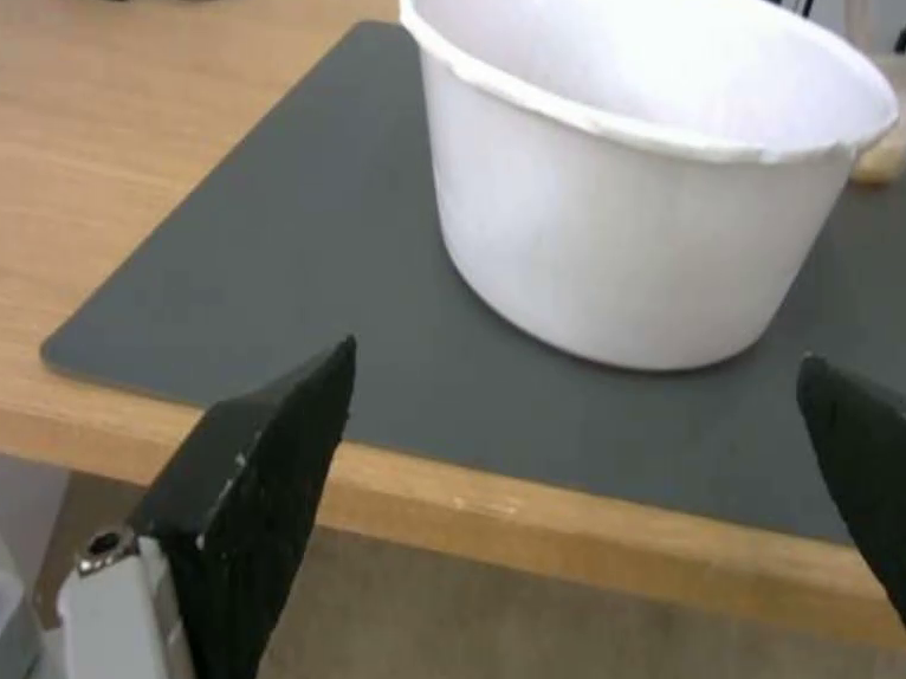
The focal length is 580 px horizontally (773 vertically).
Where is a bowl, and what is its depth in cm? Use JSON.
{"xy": [647, 134], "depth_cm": 18.2}
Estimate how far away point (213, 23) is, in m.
0.46
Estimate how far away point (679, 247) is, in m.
0.21
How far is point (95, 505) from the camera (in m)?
0.98
